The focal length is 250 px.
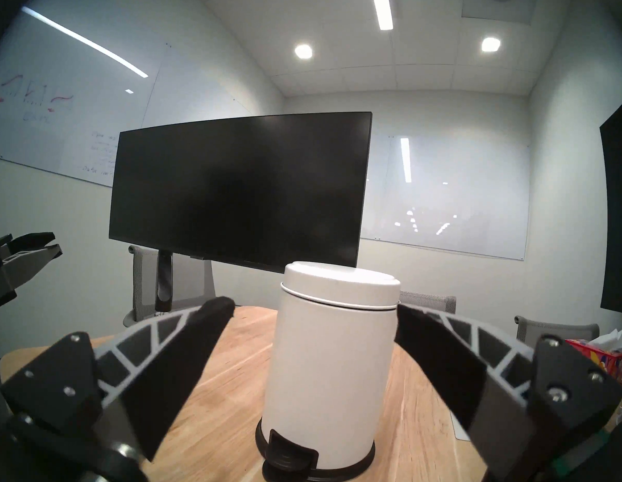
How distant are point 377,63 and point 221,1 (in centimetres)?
167.7

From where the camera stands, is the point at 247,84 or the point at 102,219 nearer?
the point at 102,219

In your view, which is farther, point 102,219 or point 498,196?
point 498,196

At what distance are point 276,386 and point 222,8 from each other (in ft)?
9.963

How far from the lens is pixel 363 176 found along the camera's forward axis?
0.483 metres

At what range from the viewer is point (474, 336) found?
0.073 meters

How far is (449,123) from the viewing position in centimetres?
260.7

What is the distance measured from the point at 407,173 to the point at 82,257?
2.999 metres

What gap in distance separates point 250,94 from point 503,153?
290.7 cm

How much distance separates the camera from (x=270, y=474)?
265mm

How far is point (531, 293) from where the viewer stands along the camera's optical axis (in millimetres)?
1958

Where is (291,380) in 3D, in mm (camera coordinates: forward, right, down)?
(294, -24, 168)

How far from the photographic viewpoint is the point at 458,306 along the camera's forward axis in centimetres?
244.0

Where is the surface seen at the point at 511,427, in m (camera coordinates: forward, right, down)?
(0.049, 0.051, 0.047)

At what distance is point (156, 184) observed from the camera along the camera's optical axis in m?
0.686

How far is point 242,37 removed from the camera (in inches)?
94.34

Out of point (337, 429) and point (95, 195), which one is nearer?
point (337, 429)
